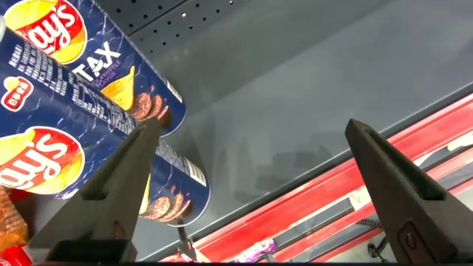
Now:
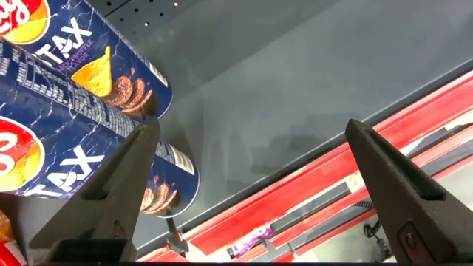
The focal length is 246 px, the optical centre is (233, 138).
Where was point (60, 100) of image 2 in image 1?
[102, 116]
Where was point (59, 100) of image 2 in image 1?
[101, 116]
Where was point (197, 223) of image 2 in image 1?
[207, 233]
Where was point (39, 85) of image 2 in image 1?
[87, 103]
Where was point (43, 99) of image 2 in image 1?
[89, 115]
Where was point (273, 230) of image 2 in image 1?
[276, 246]
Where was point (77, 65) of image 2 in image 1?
[105, 82]
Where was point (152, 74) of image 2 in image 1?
[169, 91]
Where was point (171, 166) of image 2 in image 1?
[186, 177]
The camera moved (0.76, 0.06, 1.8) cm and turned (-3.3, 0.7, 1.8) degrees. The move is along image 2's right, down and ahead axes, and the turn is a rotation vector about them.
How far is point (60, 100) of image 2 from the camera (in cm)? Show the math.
In image 1: (102, 116)
Lens distortion: small
Corrected for the turn = (102, 116) rotated by (3.3, -0.7, -1.8) degrees = (96, 106)
Parallax in x = 96 − 60 = 36 px
Pixels from centre = 96 − 233 = -137 px
Depth = (focal length × move right − pixels from centre × move ahead) / parallax = (246 × 0.76 − (-137) × 1.8) / 36 = (186.96 − (-246.6)) / 36 = 433.56 / 36 = 12.0 cm
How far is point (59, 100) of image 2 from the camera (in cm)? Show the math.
In image 1: (101, 116)
Lens distortion: small
Corrected for the turn = (101, 116) rotated by (3.3, -0.7, -1.8) degrees = (95, 106)
Parallax in x = 95 − 59 = 36 px
Pixels from centre = 95 − 233 = -138 px
Depth = (focal length × move right − pixels from centre × move ahead) / parallax = (246 × 0.76 − (-138) × 1.8) / 36 = (186.96 − (-248.4)) / 36 = 435.36 / 36 = 12.1 cm
